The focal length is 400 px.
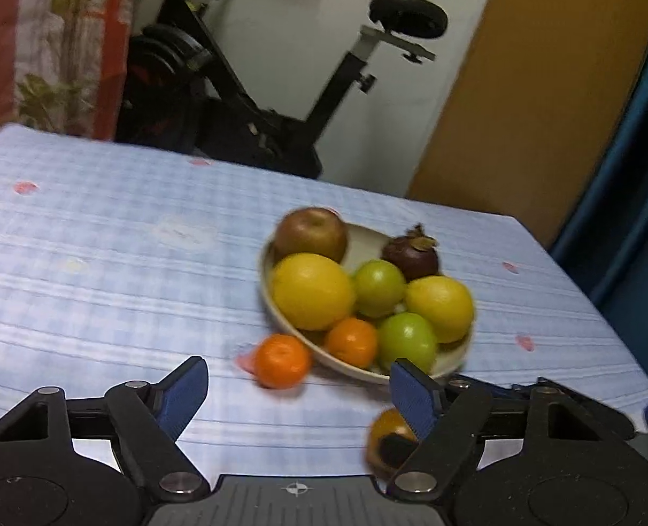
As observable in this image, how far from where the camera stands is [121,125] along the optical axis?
1.14 metres

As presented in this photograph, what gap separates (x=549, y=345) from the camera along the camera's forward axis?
394 mm

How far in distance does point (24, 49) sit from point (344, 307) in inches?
35.27

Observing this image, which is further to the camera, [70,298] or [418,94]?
[418,94]

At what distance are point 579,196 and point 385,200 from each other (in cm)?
41.5

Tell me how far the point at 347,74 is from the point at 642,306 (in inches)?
33.23

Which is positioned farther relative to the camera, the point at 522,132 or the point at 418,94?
the point at 418,94

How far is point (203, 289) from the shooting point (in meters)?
0.30

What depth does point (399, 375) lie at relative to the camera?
5.19 inches

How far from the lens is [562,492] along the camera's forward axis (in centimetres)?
4.8

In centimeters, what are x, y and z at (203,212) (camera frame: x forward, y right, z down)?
(38.6, -12.1, -5.1)

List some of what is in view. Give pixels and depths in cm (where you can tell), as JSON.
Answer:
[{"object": "exercise bike", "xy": [223, 71], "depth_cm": 100.9}, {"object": "dark fruit", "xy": [383, 434]}, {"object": "light blue checked cloth", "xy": [64, 256], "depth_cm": 27.3}, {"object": "cream bowl", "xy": [453, 361], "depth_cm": 29.6}]

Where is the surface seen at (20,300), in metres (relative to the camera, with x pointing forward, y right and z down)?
(0.224, -0.217, 0.027)

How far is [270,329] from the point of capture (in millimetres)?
292

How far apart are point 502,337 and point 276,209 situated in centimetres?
28.0

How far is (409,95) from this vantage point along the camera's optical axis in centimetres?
120.0

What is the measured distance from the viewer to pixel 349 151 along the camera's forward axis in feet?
4.42

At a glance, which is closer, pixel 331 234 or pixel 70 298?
pixel 70 298
